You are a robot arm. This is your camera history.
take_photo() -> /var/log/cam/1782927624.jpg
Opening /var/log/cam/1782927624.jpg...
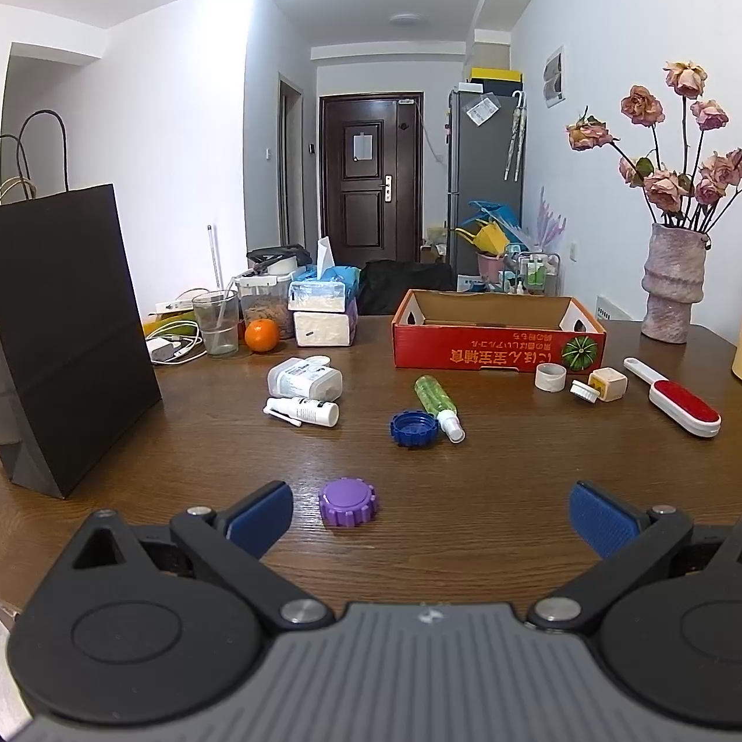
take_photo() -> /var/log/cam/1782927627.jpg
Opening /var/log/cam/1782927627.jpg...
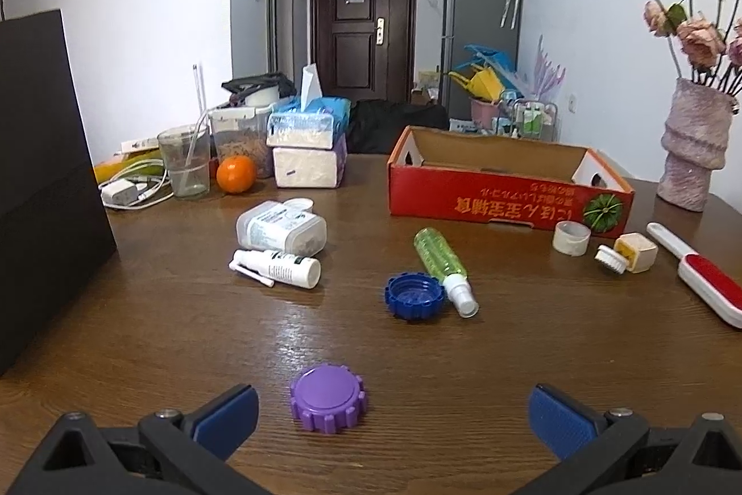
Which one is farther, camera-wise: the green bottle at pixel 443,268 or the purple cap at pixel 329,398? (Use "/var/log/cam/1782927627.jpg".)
green bottle
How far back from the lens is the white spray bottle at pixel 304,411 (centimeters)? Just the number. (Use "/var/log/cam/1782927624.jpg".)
50.5
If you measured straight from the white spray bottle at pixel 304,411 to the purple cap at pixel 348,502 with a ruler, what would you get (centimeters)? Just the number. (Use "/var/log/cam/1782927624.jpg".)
17.2
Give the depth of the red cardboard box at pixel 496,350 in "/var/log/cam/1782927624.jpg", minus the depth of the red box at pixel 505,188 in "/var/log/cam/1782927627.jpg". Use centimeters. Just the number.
13.8
